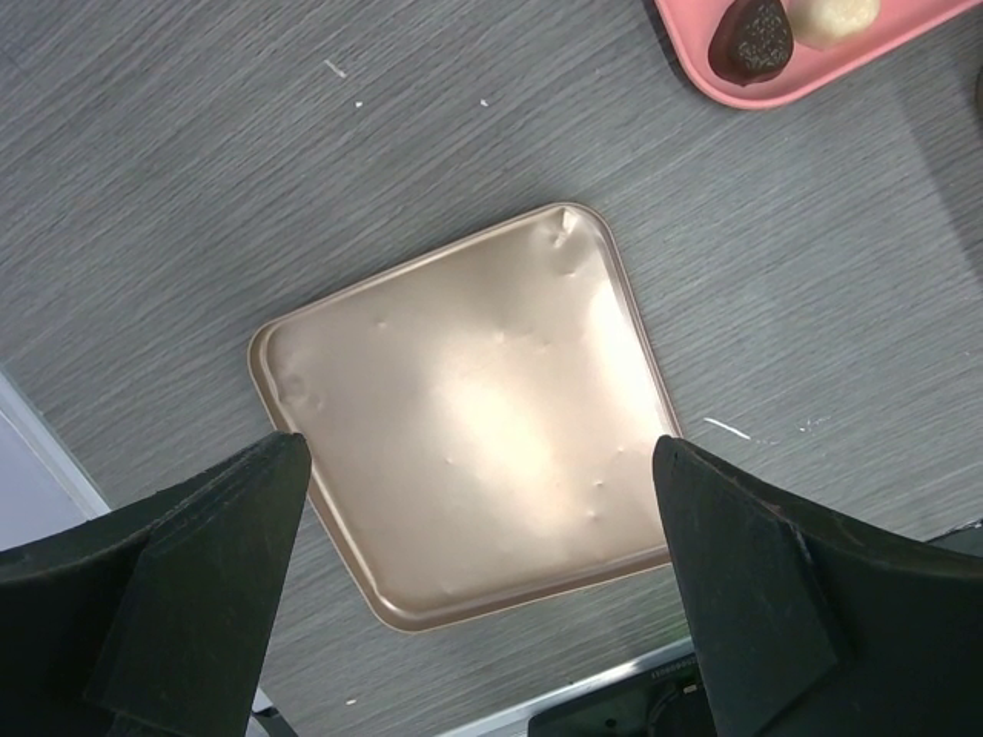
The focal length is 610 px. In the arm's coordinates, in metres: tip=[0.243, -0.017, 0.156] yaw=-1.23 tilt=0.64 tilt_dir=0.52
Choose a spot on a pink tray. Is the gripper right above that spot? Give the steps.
Pink tray: pixel (885, 31)
Where the gripper would land: (521, 336)
Offset right in the image ≈ 0.140 m
Offset up in the image ≈ 0.125 m
Image right, in the arm's axes = (cos(yaw), sin(yaw)) = (cos(-1.23), sin(-1.23)) = (0.334, -0.942)
Image up, in the arm's axes = (-sin(yaw), cos(yaw)) = (0.942, 0.334)
Move = offset right * image right + offset up * image up = 0.140 * (0.334, -0.942) + 0.125 * (0.942, 0.334) = (0.165, -0.090) m
Goal = tip + move = (0.243, -0.017) + (0.165, -0.090) = (0.408, -0.107) m
Distance to move = sqrt(0.165^2 + (-0.090)^2) = 0.188 m
Lined up (within 0.02 m)? 0.188 >= 0.02, so no
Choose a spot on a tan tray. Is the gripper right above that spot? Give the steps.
Tan tray: pixel (472, 392)
Where the gripper would land: (521, 336)
Offset right in the image ≈ -0.023 m
Offset up in the image ≈ -0.029 m
Image right, in the arm's axes = (cos(yaw), sin(yaw)) = (cos(-1.23), sin(-1.23)) = (0.334, -0.942)
Image up, in the arm's axes = (-sin(yaw), cos(yaw)) = (0.942, 0.334)
Move = offset right * image right + offset up * image up = -0.023 * (0.334, -0.942) + (-0.029) * (0.942, 0.334) = (-0.035, 0.012) m
Goal = tip + move = (0.243, -0.017) + (-0.035, 0.012) = (0.208, -0.005) m
Distance to move = sqrt((-0.035)^2 + 0.012^2) = 0.037 m
Lined up (within 0.02 m)? 0.037 >= 0.02, so no
